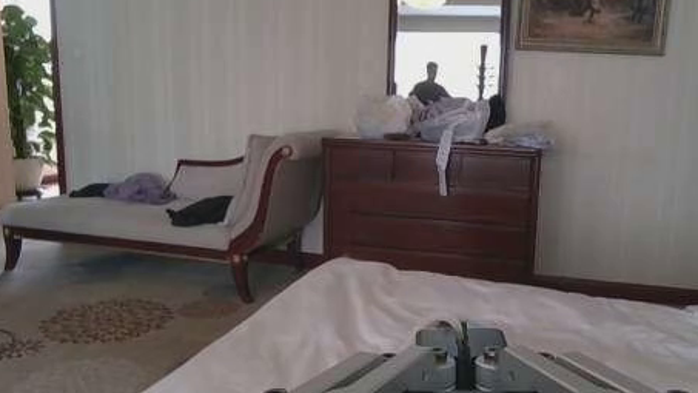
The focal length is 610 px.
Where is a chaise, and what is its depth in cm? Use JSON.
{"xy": [273, 184], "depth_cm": 313.7}
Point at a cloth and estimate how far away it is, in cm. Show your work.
Location: (144, 187)
Edge pixels: (112, 185), (167, 190)
Apparent size = sqrt((167 - 112)^2 + (190 - 185)^2) = 55 px
True size: about 33.3 cm
Depth = focal length * true size / apparent size = 610 * 33.3 / 55 = 369.3 cm
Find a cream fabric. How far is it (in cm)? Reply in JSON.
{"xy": [99, 218], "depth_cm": 344.4}
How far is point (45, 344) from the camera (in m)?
2.620
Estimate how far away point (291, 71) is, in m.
3.803
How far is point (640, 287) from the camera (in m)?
3.528
